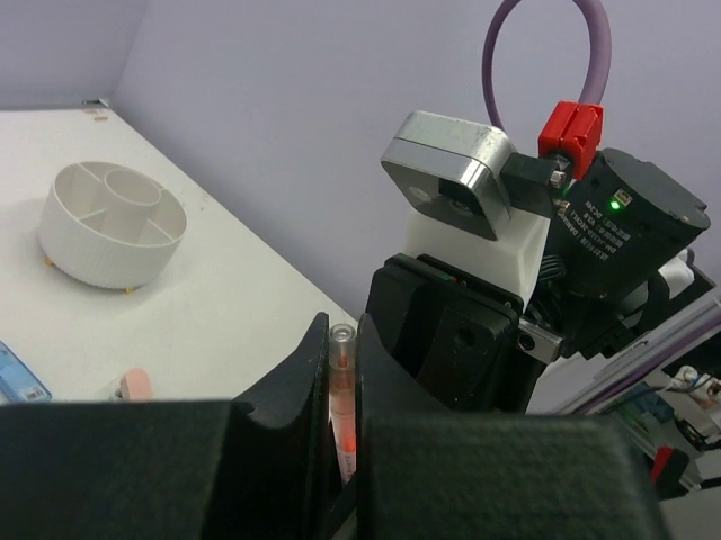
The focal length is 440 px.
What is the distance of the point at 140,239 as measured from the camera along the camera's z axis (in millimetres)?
523

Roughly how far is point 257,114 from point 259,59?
90 mm

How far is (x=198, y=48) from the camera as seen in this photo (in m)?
0.769

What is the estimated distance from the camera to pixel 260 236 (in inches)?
33.65

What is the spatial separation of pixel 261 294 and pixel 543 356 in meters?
0.594

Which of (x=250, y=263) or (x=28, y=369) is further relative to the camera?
(x=250, y=263)

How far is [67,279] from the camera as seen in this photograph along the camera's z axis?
1.658 ft

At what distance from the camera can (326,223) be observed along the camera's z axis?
814 mm

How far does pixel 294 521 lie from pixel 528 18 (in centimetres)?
70.7

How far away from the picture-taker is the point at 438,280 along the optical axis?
0.169 meters

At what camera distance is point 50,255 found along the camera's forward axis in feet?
1.593

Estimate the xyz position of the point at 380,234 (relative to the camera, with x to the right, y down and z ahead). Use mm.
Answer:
(23, -70, 791)

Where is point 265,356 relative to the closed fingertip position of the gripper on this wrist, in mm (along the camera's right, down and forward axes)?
(-135, 91, 467)

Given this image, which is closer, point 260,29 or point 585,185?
point 585,185

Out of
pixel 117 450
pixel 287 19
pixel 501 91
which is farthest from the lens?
pixel 287 19

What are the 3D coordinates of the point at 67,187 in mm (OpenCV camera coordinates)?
(-341, -98, 493)

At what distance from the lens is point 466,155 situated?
5.42 inches

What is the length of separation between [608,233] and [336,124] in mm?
623

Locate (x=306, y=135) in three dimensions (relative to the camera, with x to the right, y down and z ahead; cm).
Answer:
(-10.6, -24.1, 76.6)

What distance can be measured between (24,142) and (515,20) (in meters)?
0.714

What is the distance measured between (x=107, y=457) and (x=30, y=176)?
2.332ft

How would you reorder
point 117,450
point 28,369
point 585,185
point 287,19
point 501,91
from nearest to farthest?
point 117,450, point 585,185, point 28,369, point 501,91, point 287,19

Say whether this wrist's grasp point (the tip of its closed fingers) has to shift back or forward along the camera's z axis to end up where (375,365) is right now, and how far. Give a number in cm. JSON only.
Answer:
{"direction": "back", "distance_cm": 4.7}

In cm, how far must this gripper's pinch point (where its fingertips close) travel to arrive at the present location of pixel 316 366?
4.6

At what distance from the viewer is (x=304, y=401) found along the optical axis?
82mm

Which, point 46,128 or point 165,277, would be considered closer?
point 165,277

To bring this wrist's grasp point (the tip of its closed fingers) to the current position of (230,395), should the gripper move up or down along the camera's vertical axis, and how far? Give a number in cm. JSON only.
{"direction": "down", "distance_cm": 12.4}
